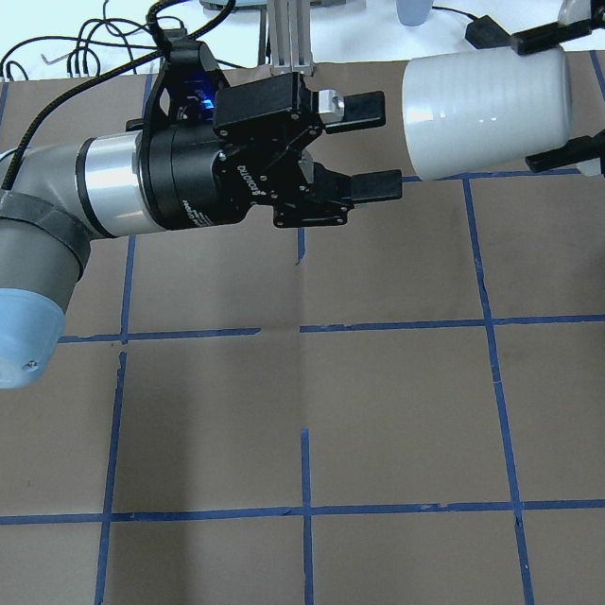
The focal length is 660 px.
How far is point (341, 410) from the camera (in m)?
0.833
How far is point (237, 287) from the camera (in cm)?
91.3
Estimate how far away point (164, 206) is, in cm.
46.4
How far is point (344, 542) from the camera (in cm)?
77.0
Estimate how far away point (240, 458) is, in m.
0.814
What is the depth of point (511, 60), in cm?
35.8
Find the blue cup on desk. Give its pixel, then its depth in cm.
(412, 13), 118.9 cm
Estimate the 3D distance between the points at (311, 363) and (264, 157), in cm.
45.0
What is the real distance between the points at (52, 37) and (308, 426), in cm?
92.8
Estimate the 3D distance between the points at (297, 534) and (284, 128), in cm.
50.3
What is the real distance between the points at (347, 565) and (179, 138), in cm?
51.9
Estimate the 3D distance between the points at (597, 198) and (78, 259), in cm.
76.5
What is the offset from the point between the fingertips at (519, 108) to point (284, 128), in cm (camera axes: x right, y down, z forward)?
-13.5, -0.4, 4.9
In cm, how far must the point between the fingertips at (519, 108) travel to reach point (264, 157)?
16.2
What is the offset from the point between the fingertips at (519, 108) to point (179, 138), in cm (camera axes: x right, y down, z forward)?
-20.8, -0.6, 7.6
